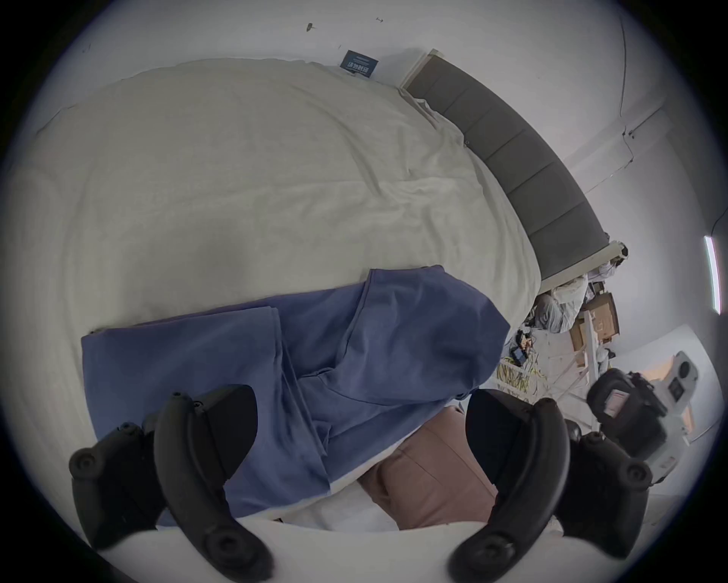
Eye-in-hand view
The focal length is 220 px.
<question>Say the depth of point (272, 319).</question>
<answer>That's 6.9 in.</answer>
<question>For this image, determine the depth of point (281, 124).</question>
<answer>About 10.8 in from the camera.</answer>
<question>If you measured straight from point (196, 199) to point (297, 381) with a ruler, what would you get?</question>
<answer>roughly 8.7 in</answer>
